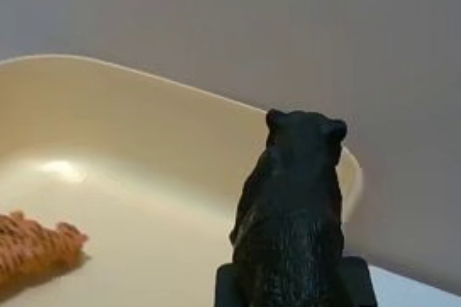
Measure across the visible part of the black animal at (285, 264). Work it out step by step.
True size ≈ 2.3 cm
Endpoints: (236, 268), (337, 261)
Size in the image = sqrt((337 - 236)^2 + (268 - 261)^2) = 101 px
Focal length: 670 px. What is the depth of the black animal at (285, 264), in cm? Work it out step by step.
Depth = focal length * true size / size in the image = 670 * 2.3 / 101 = 15.3 cm
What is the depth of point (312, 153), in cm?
16.9
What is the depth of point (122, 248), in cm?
39.5
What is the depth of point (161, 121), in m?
0.42
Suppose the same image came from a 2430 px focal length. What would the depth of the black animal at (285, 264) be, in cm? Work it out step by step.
Depth = focal length * true size / size in the image = 2430 * 2.3 / 101 = 55.3 cm
